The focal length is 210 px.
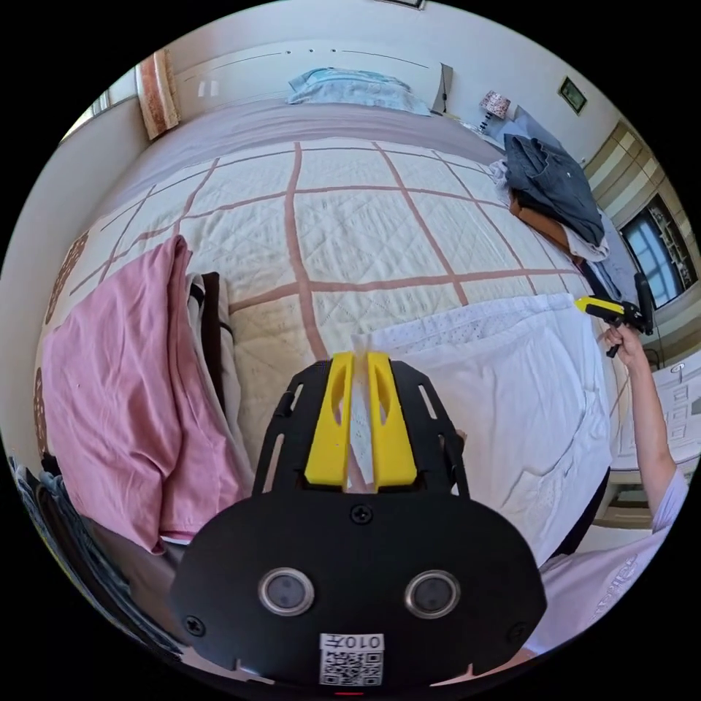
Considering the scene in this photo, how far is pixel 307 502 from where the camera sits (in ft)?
0.161

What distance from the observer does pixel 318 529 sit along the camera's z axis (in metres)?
0.043

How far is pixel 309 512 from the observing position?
47 mm
